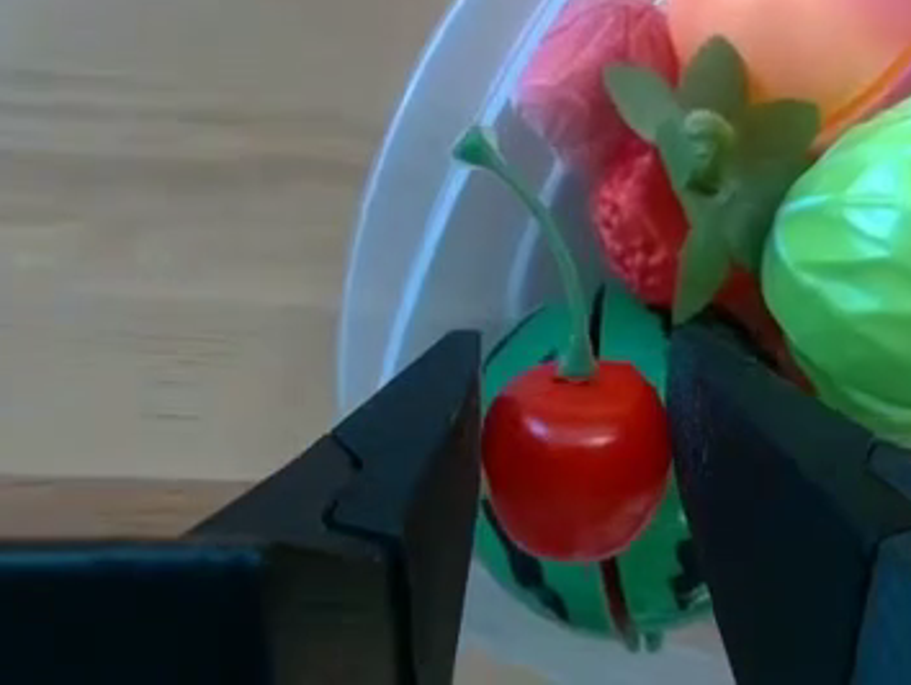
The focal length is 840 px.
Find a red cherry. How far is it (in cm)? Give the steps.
Pixel: (577, 441)
Edge pixels: (576, 379), (576, 560)
Apparent size = 560 - 379 = 181 px
Real size ≈ 2.1 cm
Distance from the camera = focal length · real size / apparent size = 840 · 2.1 / 181 = 9.7 cm
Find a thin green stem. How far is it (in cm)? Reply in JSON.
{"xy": [577, 372], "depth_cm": 10.2}
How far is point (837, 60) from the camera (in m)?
0.12
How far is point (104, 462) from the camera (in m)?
0.18
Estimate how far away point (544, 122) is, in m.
0.12
